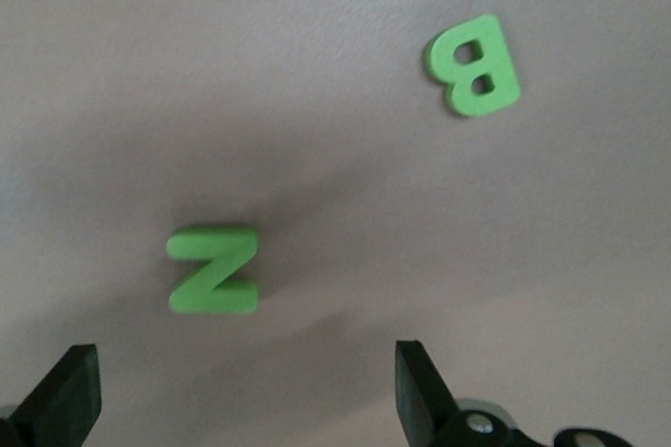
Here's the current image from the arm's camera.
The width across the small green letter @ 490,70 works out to 1.0 inches.
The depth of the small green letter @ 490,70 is 6.5 inches.
